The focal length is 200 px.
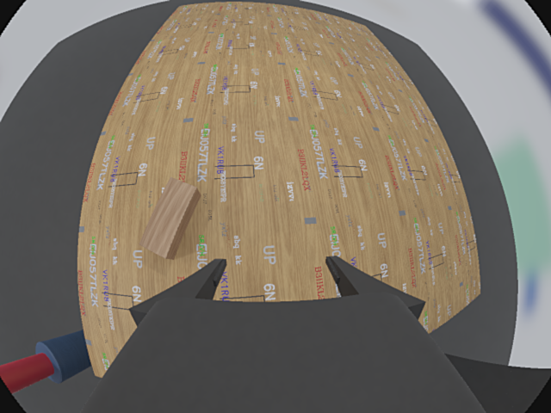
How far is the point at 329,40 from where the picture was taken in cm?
50.5

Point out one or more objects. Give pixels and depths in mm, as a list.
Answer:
- block [170,218]: 232 mm

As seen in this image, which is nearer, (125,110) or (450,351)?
(125,110)

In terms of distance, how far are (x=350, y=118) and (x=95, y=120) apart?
6.067ft

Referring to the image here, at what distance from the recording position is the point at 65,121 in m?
1.010

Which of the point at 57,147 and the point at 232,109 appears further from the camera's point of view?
the point at 57,147

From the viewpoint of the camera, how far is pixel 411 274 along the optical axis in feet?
0.983

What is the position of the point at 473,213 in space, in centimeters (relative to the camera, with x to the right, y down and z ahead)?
(217.9, 8.1, 145.7)

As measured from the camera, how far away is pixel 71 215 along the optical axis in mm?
846

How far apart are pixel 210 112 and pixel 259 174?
0.157 metres

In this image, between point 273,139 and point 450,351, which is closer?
point 273,139

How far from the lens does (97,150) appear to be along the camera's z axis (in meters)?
0.269

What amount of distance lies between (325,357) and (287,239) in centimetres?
25.6

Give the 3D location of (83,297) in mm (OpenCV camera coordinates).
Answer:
(-309, 147, 195)

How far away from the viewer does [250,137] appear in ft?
1.064

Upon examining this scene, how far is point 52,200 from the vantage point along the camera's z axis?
828mm

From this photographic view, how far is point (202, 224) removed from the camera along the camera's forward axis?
0.269 metres

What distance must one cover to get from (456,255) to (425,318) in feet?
0.596
